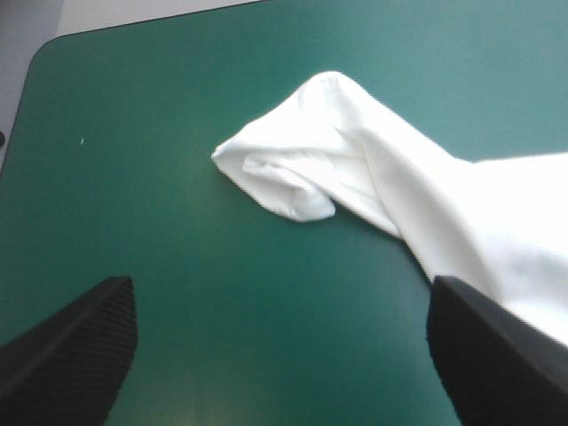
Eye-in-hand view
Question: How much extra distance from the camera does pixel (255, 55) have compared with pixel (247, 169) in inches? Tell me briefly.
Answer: Behind pixel (247, 169), at a greater camera distance, sits pixel (255, 55), by 2.7 in.

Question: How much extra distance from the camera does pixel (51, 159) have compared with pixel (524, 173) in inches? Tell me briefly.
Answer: Behind pixel (524, 173), at a greater camera distance, sits pixel (51, 159), by 4.0 in.

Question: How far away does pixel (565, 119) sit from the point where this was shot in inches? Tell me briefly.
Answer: The camera is separated from pixel (565, 119) by 11.7 in.

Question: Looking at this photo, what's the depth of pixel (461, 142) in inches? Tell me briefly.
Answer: From the lens, pixel (461, 142) is about 12.1 in away.

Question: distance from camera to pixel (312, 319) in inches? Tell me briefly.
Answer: From the viewpoint of this photo, pixel (312, 319) is 10.9 in away.

